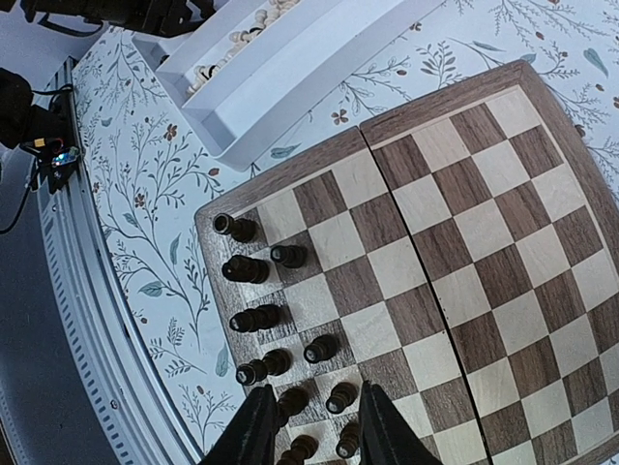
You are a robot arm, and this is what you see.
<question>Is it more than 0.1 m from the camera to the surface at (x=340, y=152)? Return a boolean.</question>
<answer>true</answer>
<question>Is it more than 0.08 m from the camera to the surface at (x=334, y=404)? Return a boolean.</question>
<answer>true</answer>
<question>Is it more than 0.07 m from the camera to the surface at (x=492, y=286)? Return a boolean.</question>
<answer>true</answer>
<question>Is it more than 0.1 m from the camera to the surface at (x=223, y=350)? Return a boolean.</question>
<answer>true</answer>
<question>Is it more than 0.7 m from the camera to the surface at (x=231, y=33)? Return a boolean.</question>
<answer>false</answer>
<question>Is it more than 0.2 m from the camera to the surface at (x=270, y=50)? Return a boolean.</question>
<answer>true</answer>
